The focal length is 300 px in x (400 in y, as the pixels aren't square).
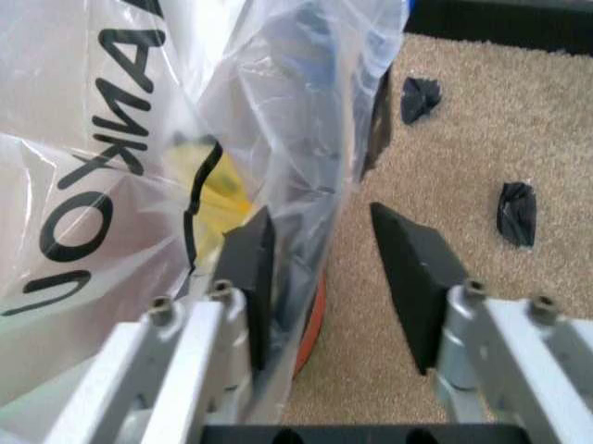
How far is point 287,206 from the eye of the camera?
124 mm

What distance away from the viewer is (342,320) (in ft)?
1.12

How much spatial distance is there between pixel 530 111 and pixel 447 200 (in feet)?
0.43

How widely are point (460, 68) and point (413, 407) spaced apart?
1.078ft

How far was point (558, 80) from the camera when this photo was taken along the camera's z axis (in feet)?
1.18

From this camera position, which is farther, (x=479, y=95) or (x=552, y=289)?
(x=479, y=95)

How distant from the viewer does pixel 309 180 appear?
0.13m

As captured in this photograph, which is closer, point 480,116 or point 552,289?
point 552,289

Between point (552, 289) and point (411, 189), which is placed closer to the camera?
point (552, 289)

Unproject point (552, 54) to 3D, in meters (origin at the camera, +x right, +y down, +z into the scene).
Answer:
(0.321, -0.156, 0.371)

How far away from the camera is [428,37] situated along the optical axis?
43.3 cm

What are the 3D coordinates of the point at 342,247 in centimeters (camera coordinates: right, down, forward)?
(6.0, 2.3, 37.0)

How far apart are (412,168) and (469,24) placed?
0.17 m

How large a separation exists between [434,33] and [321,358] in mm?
369

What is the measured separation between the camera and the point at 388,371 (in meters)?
0.32

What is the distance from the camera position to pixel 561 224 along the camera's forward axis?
309 mm

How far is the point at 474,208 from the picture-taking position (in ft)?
1.12

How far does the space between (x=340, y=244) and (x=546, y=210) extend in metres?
0.22

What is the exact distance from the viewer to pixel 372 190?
383mm

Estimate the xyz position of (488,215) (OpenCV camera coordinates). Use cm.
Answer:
(21.8, -0.5, 33.5)

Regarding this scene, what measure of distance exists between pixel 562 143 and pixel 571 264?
0.363 feet
